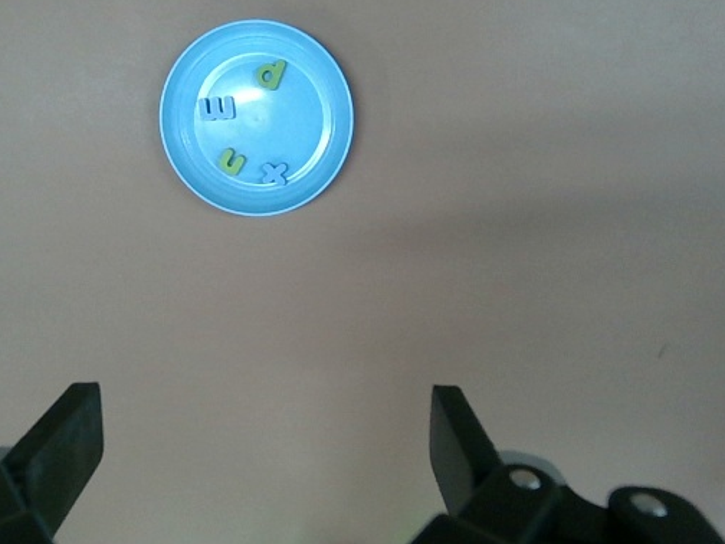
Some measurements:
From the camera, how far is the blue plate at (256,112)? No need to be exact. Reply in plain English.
The camera sees the blue plate at (256,112) at a depth of 59 centimeters.

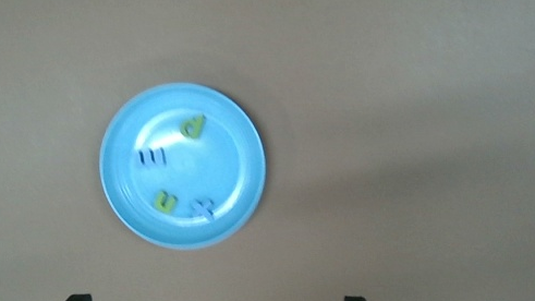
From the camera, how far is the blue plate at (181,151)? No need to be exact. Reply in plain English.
The camera sees the blue plate at (181,151) at a depth of 53 centimeters.

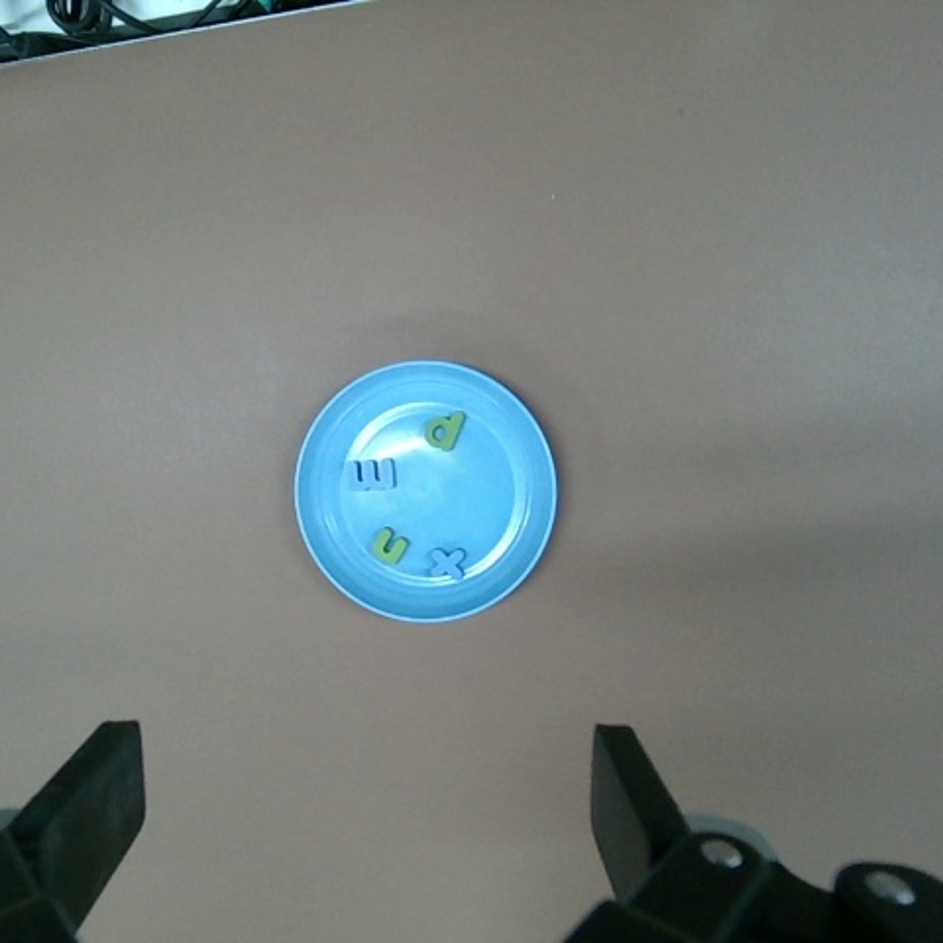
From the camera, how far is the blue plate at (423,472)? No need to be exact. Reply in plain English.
The camera sees the blue plate at (423,472) at a depth of 60 centimeters.

